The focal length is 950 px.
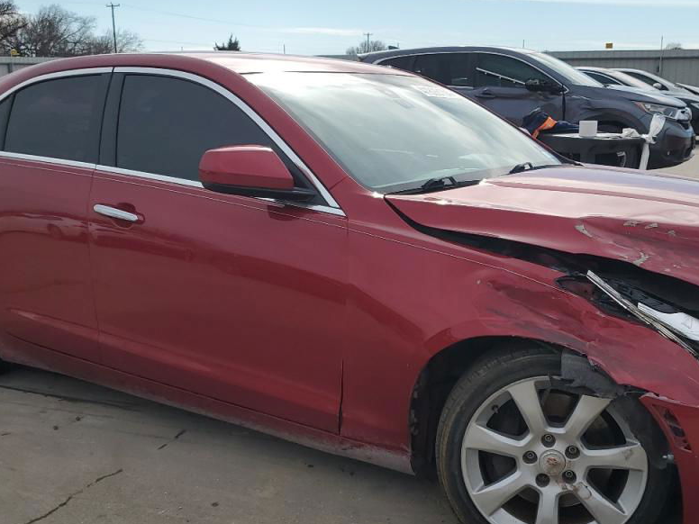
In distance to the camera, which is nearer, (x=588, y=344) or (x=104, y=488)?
(x=588, y=344)

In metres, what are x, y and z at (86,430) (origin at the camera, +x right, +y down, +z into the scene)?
(-1.15, 0.74, 4.17)

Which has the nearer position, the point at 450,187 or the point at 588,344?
the point at 588,344

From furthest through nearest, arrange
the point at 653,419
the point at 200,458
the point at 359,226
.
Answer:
the point at 200,458, the point at 359,226, the point at 653,419

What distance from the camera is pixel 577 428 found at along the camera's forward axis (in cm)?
280

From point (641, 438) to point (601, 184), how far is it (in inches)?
46.9

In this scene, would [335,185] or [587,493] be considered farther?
[335,185]

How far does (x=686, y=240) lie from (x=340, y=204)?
1158 millimetres

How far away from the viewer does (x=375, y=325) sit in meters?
3.14

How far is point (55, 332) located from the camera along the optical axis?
14.0 ft

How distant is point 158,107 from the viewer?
398 cm

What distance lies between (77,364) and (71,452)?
47 centimetres

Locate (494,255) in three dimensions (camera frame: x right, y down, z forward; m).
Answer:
(0.46, -0.02, 2.96)

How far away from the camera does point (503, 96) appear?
11.5 m

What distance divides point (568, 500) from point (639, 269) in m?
0.75

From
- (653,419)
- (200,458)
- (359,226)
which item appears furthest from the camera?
(200,458)

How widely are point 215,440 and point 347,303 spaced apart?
118cm

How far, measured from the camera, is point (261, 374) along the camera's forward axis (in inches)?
138

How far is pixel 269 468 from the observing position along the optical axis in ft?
12.2

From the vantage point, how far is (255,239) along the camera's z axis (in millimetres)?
3445

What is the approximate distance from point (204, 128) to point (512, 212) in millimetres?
1387

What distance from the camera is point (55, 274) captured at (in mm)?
4169

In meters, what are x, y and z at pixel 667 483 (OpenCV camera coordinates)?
(0.94, 0.66, 2.75)
